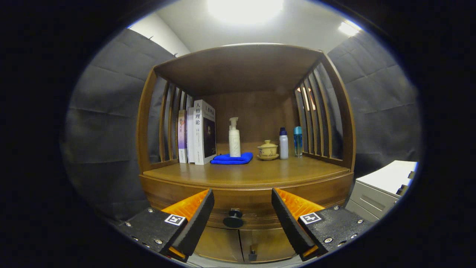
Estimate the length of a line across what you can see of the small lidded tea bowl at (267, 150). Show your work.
Real span ≈ 7.0 cm
Edges: (259, 150), (277, 150)
Apparent span = 277 - 259 = 18 px
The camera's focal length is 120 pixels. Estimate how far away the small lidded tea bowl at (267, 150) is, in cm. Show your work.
Depth = focal length * real span / apparent span = 120 * 7.0 / 18 = 46.7 cm
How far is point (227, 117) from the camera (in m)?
0.58
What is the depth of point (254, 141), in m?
0.57
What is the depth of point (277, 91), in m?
0.55
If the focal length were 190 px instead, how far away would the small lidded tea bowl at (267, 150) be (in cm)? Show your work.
Depth = focal length * real span / apparent span = 190 * 7.0 / 18 = 73.9 cm
